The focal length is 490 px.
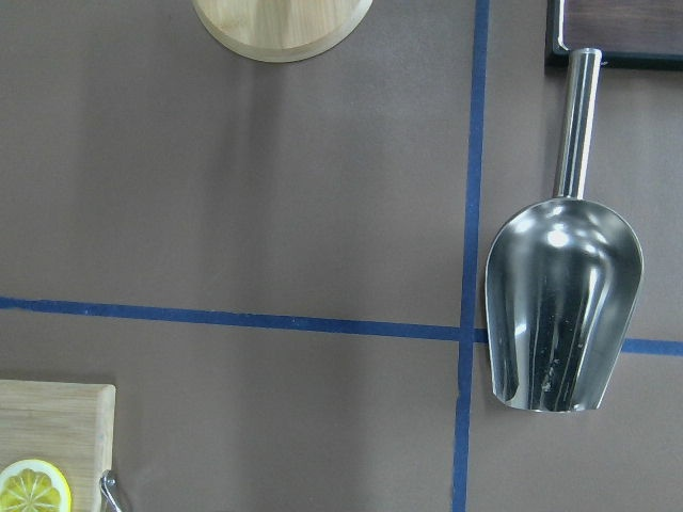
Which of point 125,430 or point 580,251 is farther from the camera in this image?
point 125,430

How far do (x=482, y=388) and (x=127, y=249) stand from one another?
0.29m

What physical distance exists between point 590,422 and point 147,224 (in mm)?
358

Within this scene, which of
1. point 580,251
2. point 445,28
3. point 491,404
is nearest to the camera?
point 580,251

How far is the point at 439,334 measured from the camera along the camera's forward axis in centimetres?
36.0

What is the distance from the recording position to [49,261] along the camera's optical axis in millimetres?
389

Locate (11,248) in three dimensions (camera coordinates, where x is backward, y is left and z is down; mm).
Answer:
(-393, 265, -5)

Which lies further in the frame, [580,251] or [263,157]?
[263,157]

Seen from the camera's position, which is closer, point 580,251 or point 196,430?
point 580,251

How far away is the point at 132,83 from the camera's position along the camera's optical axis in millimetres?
396

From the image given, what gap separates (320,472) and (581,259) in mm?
233

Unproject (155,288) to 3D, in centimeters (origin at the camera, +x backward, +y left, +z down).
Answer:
(-38.0, 14.4, 2.6)

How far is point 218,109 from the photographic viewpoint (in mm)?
388

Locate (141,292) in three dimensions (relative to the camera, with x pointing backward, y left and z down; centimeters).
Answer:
(-38.1, 15.5, 3.0)

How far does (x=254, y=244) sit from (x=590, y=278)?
0.24m

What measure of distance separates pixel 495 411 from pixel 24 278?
0.38m

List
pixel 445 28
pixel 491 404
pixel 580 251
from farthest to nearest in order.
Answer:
pixel 445 28 → pixel 491 404 → pixel 580 251

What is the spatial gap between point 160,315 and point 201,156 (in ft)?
0.42

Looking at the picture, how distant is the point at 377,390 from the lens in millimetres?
360

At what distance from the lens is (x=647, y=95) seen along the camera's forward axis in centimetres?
36.2

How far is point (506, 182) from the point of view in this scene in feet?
1.20

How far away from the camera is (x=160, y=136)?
0.39 meters

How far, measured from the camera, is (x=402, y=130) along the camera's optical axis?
0.38 m
